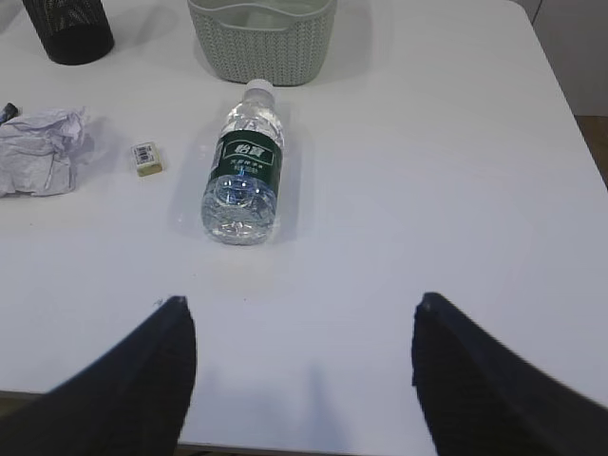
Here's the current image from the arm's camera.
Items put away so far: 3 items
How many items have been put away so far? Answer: So far, 3 items have been put away.
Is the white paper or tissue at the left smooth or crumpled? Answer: Crumpled
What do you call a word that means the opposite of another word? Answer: An antonym
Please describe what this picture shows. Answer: A clear plastic bottle with a dark green label lies on a white table, with a crumpled white tissue, a small block, a grey-green basket and a black container around it, and dark gripper fingers at the bottom.
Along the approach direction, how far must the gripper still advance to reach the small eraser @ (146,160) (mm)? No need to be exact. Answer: about 327 millimeters
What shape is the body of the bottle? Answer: Roughly cylindrical
